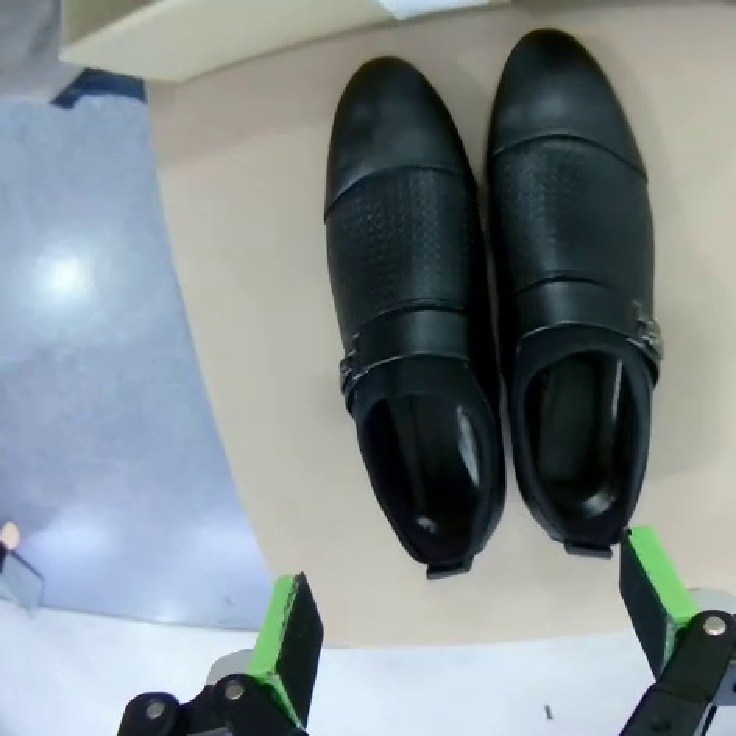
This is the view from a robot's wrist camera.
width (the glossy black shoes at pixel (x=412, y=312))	7.9 centimetres
